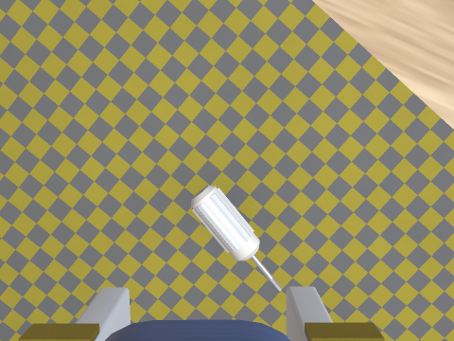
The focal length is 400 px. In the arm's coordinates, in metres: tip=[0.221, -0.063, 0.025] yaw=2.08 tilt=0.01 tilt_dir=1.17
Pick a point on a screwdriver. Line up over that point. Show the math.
Screwdriver: at (228, 226)
Spot straight below the gripper: (213, 242)
Gap right in the image ~ 0.010 m
Gap up in the image ~ 0.016 m
Image right, in the arm's axes = (cos(yaw), sin(yaw)) = (cos(2.08), sin(2.08)) = (-0.487, 0.873)
Image up, in the arm's axes = (-sin(yaw), cos(yaw)) = (-0.873, -0.487)
Move = gap right * image right + gap up * image up = 0.010 * (-0.487, 0.873) + 0.016 * (-0.873, -0.487) = (-0.019, 0.001) m
Target = tip + move = (0.221, -0.063) + (-0.019, 0.001) = (0.202, -0.062) m
Length of the move = sqrt((-0.019)**2 + 0.001**2) = 0.019 m
Lined up before the move (within 0.02 m)? 0.019 < 0.02, so yes
